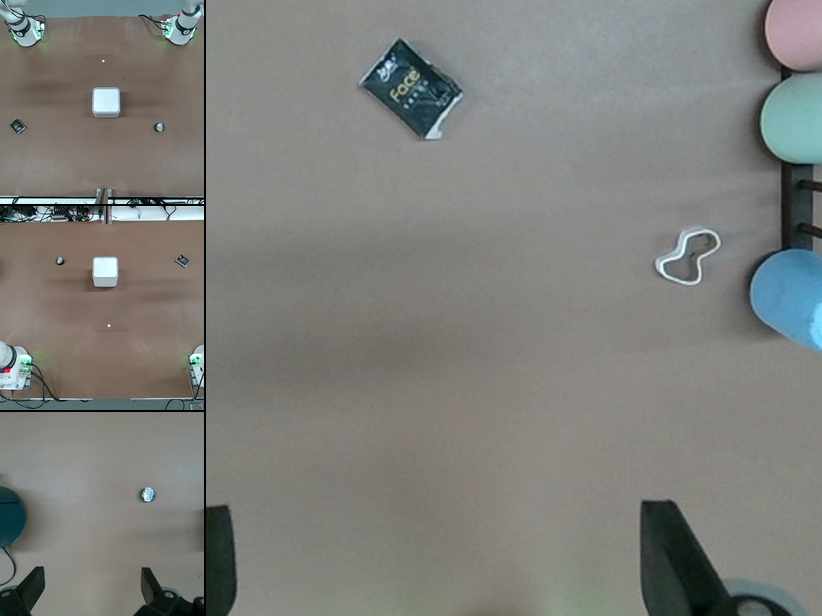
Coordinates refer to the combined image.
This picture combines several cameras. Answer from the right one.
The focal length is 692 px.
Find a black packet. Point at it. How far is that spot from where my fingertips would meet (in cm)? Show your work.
Where the fingertips would meet: pixel (438, 515), depth ~ 16.4 cm
Black packet: pixel (411, 95), depth ~ 60.5 cm
Forward = object depth - fingertip depth = 60.5 - 16.4 = 44.1 cm
Right of the fingertips ~ -5.3 cm
Down from the fingertips ~ -20.8 cm
Straight-line distance = sqrt(forward**2 + right**2 + down**2) = sqrt(44.1**2 + (-5.3)**2 + (-20.8)**2) = 49.0 cm
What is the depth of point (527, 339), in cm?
66.8
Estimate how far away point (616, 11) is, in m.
0.603
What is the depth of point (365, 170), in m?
0.636
